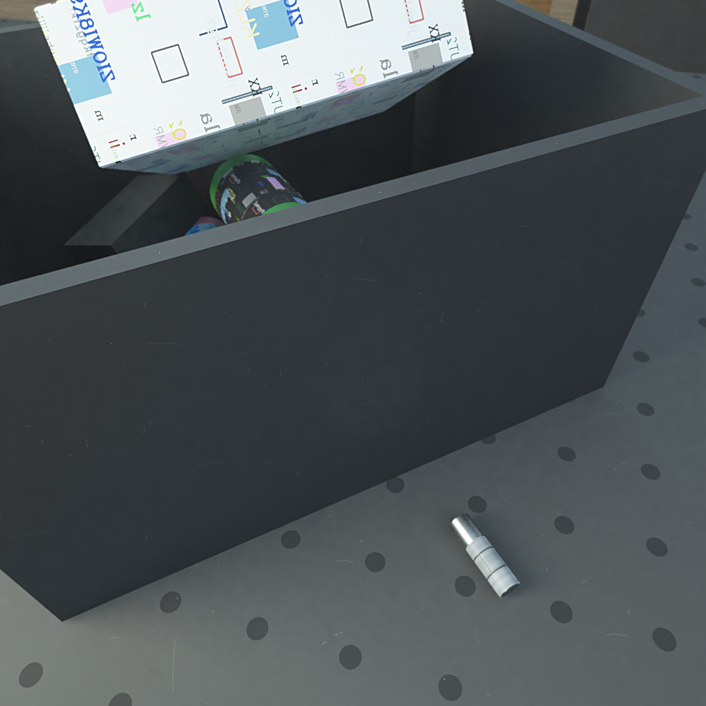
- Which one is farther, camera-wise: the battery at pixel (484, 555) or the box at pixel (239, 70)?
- the battery
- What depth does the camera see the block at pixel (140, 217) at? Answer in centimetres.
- around 39.6 cm
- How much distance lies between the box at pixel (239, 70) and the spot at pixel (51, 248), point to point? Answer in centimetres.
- around 31.6 cm
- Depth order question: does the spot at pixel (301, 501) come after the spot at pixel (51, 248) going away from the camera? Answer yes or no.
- no
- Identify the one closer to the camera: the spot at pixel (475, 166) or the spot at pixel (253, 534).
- the spot at pixel (475, 166)
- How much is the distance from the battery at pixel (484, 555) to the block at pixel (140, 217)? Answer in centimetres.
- around 31.8 cm
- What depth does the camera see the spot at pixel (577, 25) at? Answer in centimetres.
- around 309.4 cm
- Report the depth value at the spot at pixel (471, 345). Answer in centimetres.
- around 32.1 cm
